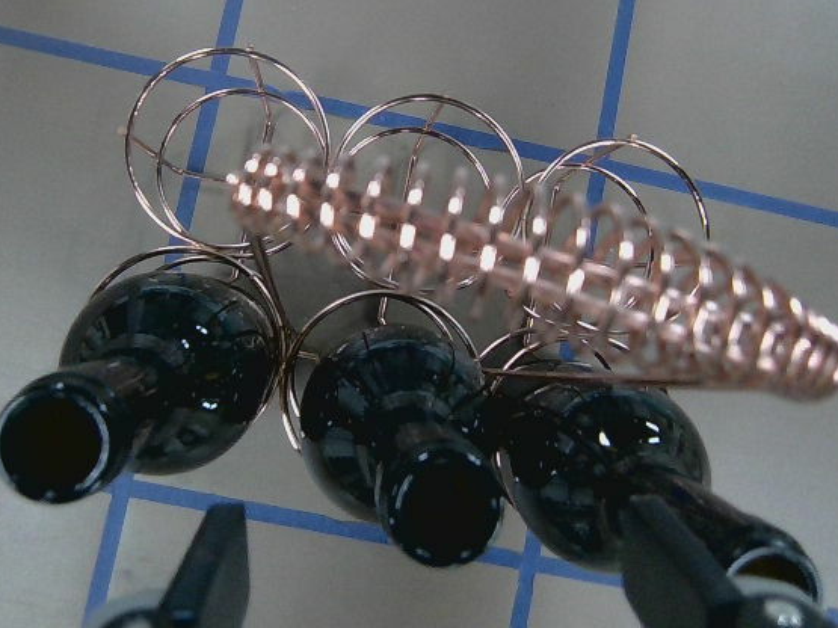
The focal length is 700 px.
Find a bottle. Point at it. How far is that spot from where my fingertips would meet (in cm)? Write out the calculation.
Where the fingertips would meet: pixel (432, 523), depth ~ 16.0 cm
Bottle: pixel (162, 379), depth ~ 18.8 cm
Forward = object depth - fingertip depth = 18.8 - 16.0 = 2.8 cm
Right of the fingertips ~ -7.1 cm
Down from the fingertips ~ -2.8 cm
Total distance = sqrt(forward**2 + right**2 + down**2) = sqrt(2.8**2 + (-7.1)**2 + (-2.8)**2) = 8.1 cm
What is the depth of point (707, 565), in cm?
11.9
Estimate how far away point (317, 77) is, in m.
0.416
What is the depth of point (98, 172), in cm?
40.4
